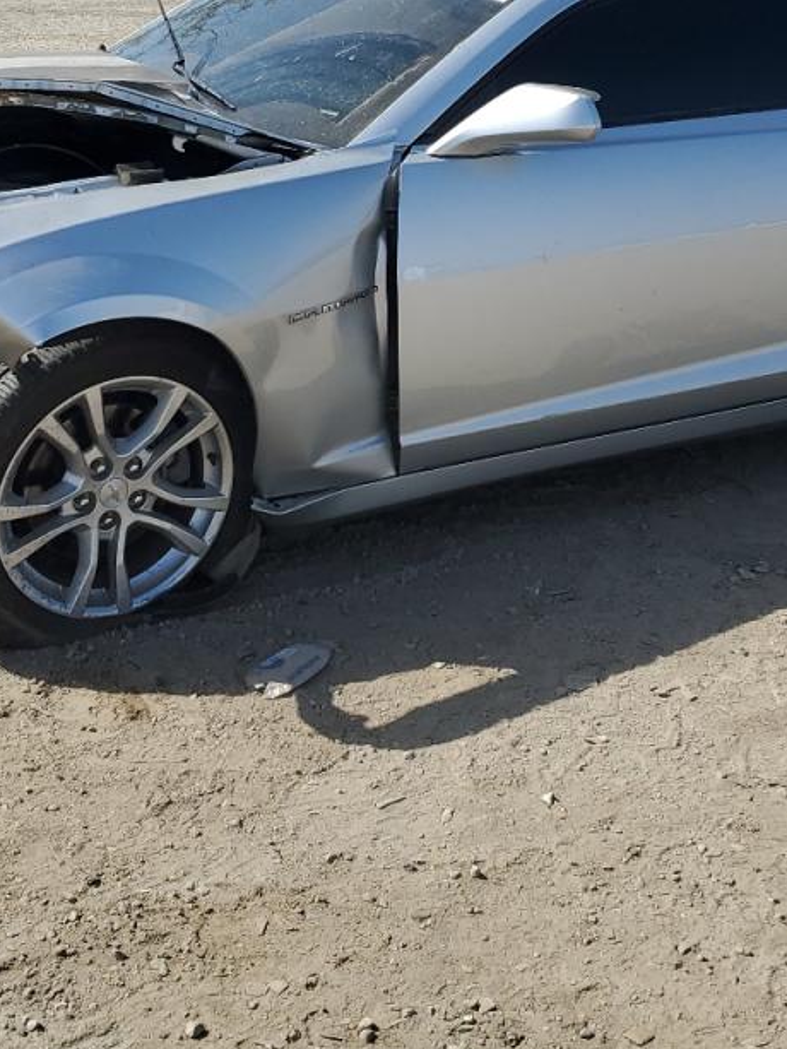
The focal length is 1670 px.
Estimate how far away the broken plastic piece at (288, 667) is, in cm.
383.8
